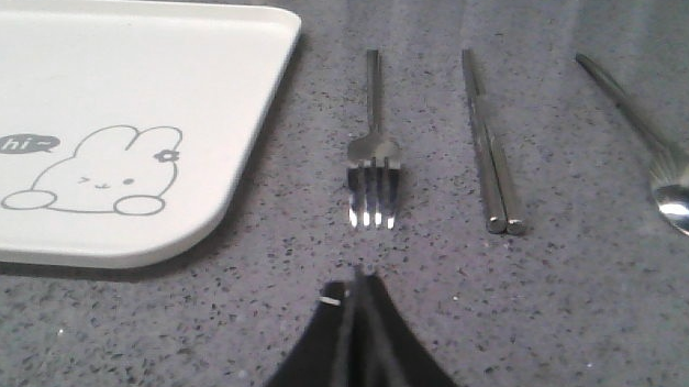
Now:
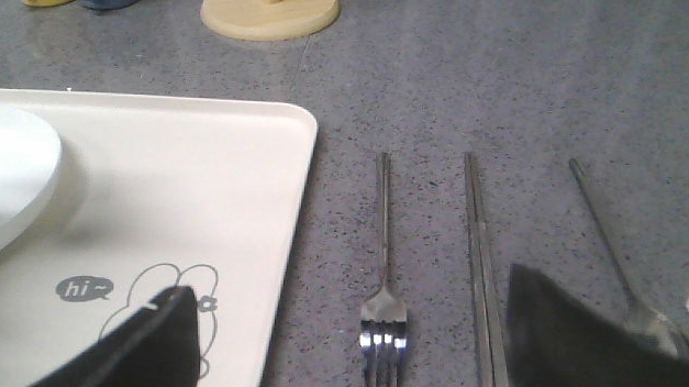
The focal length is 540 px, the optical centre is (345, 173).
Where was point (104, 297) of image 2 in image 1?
[48, 150]
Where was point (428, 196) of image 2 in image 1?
[422, 81]
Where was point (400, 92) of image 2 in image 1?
[391, 11]
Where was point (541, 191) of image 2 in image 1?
[547, 78]
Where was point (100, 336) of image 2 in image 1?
[37, 180]
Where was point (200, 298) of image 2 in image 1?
[160, 151]
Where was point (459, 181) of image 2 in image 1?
[457, 71]
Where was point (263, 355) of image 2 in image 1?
[229, 185]
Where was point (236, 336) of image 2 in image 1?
[200, 183]
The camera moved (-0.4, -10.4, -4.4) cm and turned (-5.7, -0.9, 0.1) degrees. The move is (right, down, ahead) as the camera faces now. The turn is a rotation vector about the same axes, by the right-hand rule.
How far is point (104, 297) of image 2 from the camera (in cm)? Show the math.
In image 1: (48, 150)
Lens distortion: small
With the camera's turn undone = (48, 150) rotated by (5.7, 0.9, -0.1) degrees = (56, 97)
Parallax in y = 97 - 297 = -200 px
Pixels from centre = 97 - 173 = -76 px
Depth = (focal length * move down - pixels from centre * move ahead) / parallax = (540 * (-10.4) - (-76) * (-4.4)) / (-200) = (-5616 - 334.4) / (-200) = -5950.4 / (-200) = 29.8 cm
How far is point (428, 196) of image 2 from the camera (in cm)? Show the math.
In image 1: (422, 81)
Lens distortion: small
With the camera's turn undone = (422, 81) rotated by (5.7, 0.9, -0.1) degrees = (432, 24)
Parallax in y = 24 - 196 = -172 px
Pixels from centre = 24 - 173 = -149 px
Depth = (focal length * move down - pixels from centre * move ahead) / parallax = (540 * (-10.4) - (-149) * (-4.4)) / (-172) = (-5616 - 655.6) / (-172) = -6271.6 / (-172) = 36.5 cm
